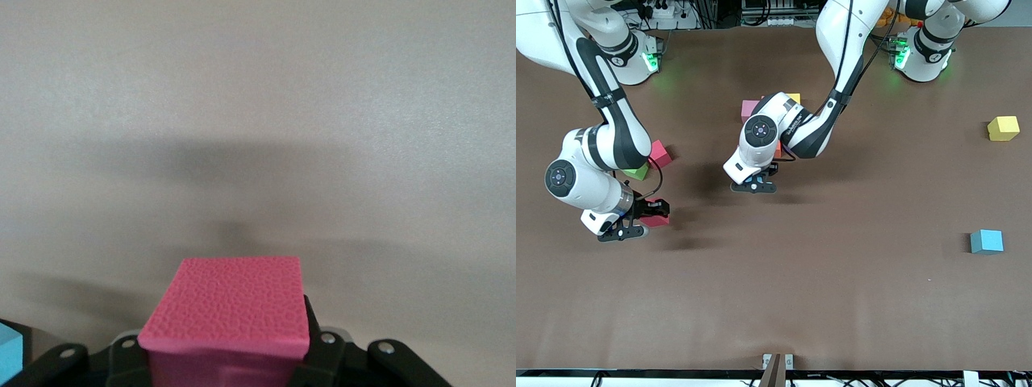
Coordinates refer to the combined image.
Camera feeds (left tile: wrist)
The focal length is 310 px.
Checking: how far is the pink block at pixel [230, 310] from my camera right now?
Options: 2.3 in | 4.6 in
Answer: 4.6 in
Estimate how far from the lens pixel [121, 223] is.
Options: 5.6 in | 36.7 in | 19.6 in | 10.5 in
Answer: 10.5 in
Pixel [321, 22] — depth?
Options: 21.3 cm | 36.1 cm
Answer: 21.3 cm
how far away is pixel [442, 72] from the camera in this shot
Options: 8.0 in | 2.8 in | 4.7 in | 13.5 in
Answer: 8.0 in
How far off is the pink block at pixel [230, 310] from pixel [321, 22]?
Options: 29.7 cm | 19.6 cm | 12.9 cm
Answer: 19.6 cm
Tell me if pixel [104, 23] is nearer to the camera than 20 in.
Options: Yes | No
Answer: Yes
